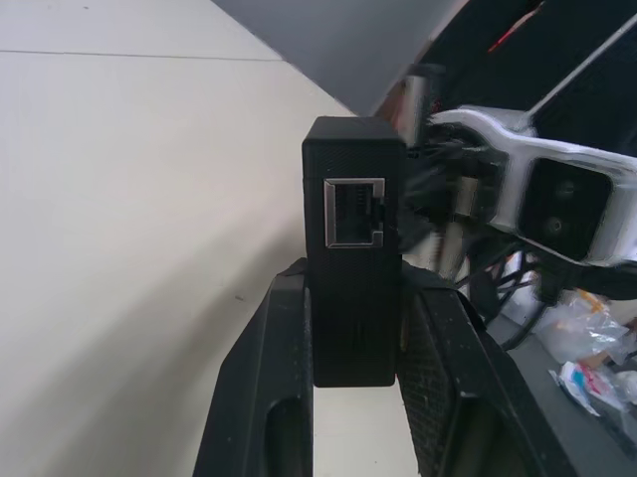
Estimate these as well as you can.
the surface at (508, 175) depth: 16.4 centimeters
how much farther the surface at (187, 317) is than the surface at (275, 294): 12.8 centimeters
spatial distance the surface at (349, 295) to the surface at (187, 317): 14.6 centimeters
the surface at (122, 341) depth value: 17.8 centimeters
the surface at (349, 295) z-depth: 8.6 centimeters
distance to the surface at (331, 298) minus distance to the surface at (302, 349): 2.1 centimeters
